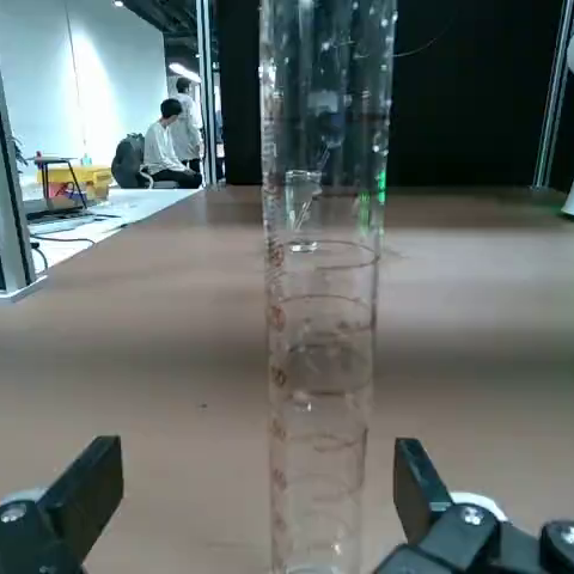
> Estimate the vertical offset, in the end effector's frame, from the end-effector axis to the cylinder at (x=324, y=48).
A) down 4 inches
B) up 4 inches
B)
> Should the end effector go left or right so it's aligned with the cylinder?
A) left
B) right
B)
